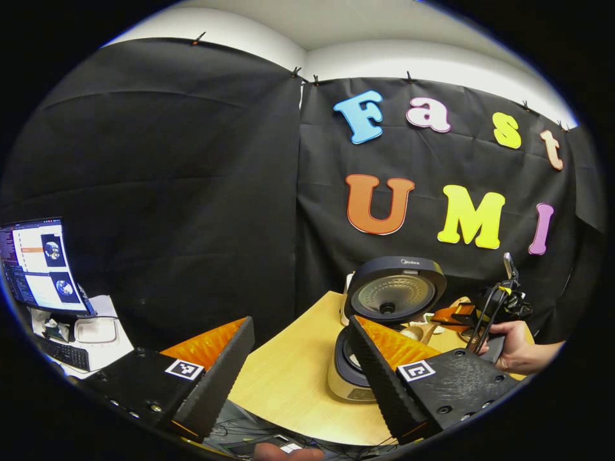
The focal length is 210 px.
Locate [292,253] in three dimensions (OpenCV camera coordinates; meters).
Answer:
(-0.079, 0.135, 1.059)

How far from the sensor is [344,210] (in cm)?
96.8

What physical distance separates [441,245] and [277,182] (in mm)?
822

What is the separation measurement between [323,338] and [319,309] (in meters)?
0.177

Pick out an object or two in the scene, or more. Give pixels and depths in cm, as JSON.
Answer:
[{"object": "cooker", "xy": [348, 374], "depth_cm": 29.2}]

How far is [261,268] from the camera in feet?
3.058

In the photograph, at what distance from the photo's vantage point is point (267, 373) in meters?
0.395

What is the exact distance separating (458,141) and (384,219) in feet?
1.919

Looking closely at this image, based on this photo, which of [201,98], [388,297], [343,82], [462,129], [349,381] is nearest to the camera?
[349,381]

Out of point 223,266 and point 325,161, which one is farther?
point 325,161

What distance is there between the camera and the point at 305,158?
1.001 m

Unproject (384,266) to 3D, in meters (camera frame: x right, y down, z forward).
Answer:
(0.140, 0.074, 0.347)

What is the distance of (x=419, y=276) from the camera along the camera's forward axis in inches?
13.37

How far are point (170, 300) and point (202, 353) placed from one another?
762mm

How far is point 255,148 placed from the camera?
2.632 ft

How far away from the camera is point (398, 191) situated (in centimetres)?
85.0

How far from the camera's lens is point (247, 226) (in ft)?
2.782

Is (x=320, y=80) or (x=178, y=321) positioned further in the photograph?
(x=320, y=80)
